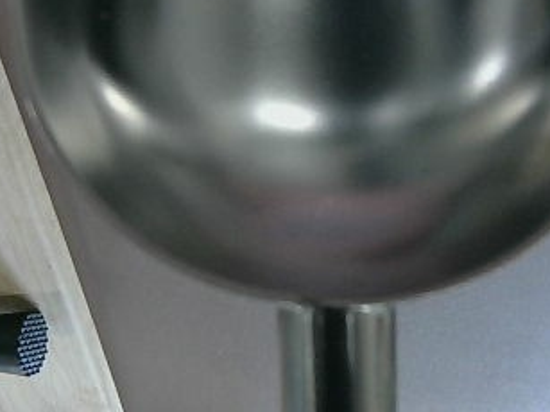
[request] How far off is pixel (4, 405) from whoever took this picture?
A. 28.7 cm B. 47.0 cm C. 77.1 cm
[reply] B. 47.0 cm
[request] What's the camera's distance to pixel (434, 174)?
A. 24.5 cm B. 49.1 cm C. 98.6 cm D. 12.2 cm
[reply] D. 12.2 cm
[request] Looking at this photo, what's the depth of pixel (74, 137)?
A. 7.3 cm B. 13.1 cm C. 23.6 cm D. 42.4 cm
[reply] B. 13.1 cm
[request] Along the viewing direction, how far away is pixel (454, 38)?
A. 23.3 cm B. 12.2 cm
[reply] B. 12.2 cm
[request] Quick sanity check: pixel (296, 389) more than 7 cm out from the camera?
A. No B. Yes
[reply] B. Yes
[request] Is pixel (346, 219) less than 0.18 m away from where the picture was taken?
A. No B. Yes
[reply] B. Yes
